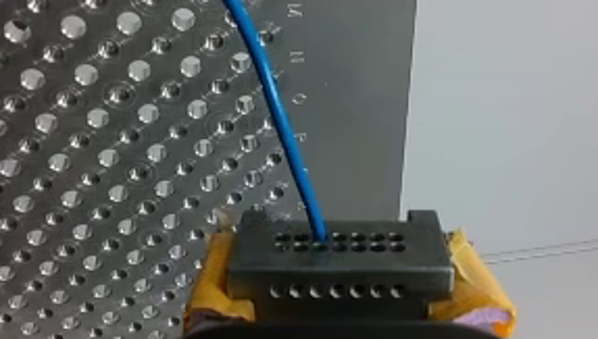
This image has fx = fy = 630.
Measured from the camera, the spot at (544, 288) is one hundred twenty-five centimetres away.
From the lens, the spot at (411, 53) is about twenty-six centimetres away.
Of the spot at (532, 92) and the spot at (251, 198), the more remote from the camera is the spot at (532, 92).
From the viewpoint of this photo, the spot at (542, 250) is one hundred thirty-two centimetres away.
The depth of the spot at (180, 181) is twenty-eight centimetres.
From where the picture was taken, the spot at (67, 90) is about twenty-five centimetres away.
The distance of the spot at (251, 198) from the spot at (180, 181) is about three centimetres.
